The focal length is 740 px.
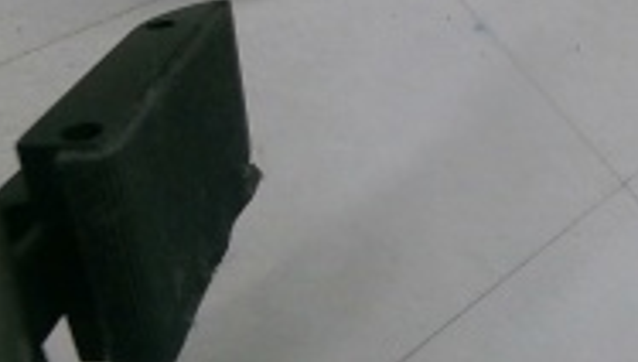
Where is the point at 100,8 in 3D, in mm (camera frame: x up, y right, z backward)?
(37, -45, -166)

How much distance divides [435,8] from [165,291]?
0.363ft

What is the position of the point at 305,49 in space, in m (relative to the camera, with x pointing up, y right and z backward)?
(0.029, -0.003, -0.164)

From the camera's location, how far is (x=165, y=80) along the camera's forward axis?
0.087 m

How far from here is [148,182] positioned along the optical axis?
0.081 m

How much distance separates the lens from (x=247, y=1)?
16.9cm

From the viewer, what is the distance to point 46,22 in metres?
0.163

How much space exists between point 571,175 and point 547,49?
0.111 ft

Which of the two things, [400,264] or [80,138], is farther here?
[400,264]

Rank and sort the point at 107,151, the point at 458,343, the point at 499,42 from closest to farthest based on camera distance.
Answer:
the point at 107,151
the point at 458,343
the point at 499,42

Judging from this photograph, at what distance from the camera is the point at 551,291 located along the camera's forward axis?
0.473 feet

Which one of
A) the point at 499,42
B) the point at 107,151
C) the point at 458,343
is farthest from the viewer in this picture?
the point at 499,42

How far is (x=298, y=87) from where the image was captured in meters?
0.160

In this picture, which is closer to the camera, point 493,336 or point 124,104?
point 124,104

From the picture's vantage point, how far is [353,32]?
0.549 ft

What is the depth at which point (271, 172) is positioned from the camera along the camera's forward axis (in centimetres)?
15.1

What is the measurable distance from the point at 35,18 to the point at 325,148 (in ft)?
0.214

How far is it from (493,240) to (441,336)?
0.074 feet

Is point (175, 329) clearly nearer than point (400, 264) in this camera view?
Yes

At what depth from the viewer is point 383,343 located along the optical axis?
13.8 cm

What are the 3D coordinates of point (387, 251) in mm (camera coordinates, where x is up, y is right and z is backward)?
(-14, 14, -146)

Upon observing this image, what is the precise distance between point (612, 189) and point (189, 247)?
0.332ft
